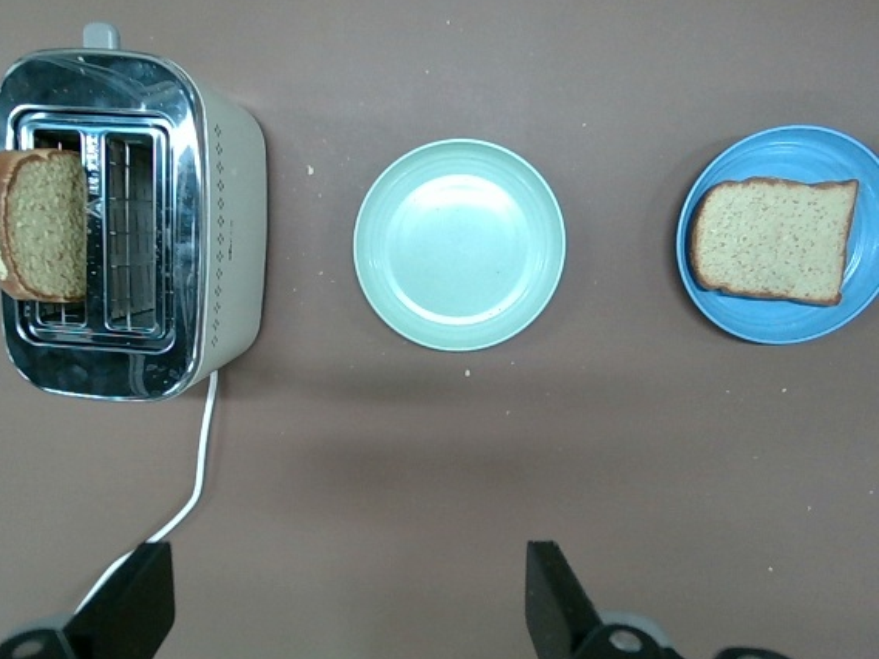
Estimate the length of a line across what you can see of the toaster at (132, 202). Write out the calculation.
Real span ≈ 24.4 cm
Opposite edges: (127, 51), (139, 400)
Span in pixels = √((139 - 127)² + (400 - 51)²) = 349 px
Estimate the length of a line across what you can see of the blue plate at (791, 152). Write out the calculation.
Real span ≈ 19.7 cm
Opposite edges: (777, 128), (777, 343)
Span in pixels = 343 - 128 = 215 px
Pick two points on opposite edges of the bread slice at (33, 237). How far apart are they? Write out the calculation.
Real span ≈ 9.9 cm
Opposite edges: (33, 150), (33, 298)
Span in pixels = 298 - 150 = 148 px
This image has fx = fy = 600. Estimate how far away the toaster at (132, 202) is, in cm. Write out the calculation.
Distance = focal length × real span / span in pixels = 600 × 24.4 / 349 = 41.9 cm
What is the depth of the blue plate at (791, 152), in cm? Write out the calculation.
Distance = focal length × real span / span in pixels = 600 × 19.7 / 215 = 55.0 cm
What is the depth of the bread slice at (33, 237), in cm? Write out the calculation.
Distance = focal length × real span / span in pixels = 600 × 9.9 / 148 = 40.1 cm
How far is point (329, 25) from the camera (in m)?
0.561
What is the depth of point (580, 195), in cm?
57.0
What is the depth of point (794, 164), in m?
0.547
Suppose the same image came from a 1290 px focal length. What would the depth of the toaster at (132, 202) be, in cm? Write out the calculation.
Distance = focal length × real span / span in pixels = 1290 × 24.4 / 349 = 90.2 cm
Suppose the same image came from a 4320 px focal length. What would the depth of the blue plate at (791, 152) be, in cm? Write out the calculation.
Distance = focal length × real span / span in pixels = 4320 × 19.7 / 215 = 395.8 cm
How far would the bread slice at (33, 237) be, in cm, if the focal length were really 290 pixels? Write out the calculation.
Distance = focal length × real span / span in pixels = 290 × 9.9 / 148 = 19.4 cm
